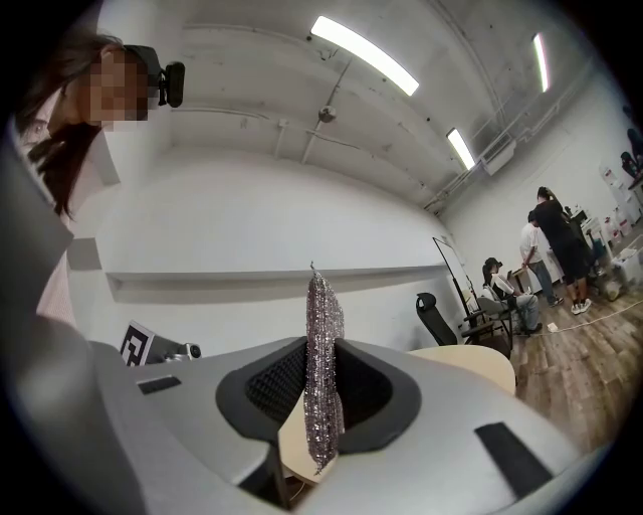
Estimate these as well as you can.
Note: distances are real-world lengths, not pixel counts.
The vector from pixel (389, 217) to pixel (324, 160) has a length of 1.3 metres.
The depth at pixel (389, 217) is 2.1 metres.
Seen from the camera, pixel (403, 261) lies at a depth of 1.7 metres.
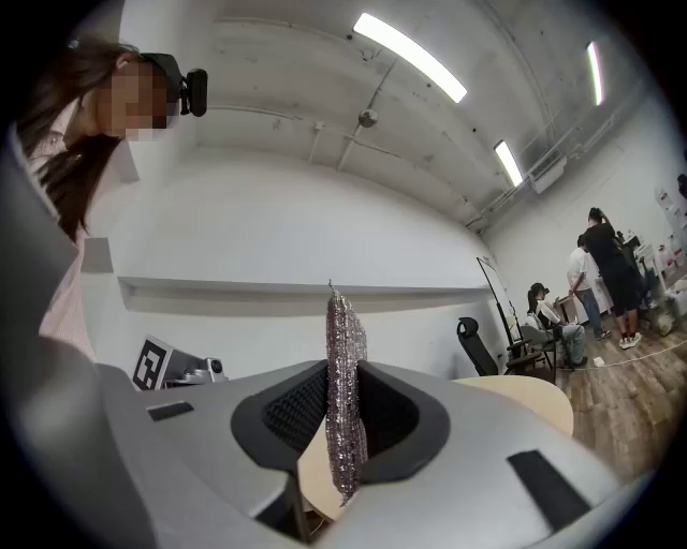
The vector from pixel (305, 260) to pixel (279, 159) has a length of 1.4 metres.
The depth at pixel (413, 269) is 1.5 metres.
Seen from the camera, pixel (279, 159) lies at a depth of 1.5 metres.
